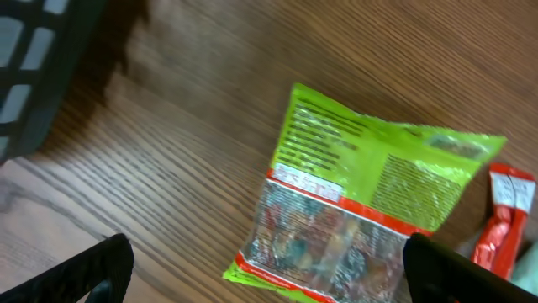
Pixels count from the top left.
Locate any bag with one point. <361, 202>
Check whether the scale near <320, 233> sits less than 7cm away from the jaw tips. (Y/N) scale not visible
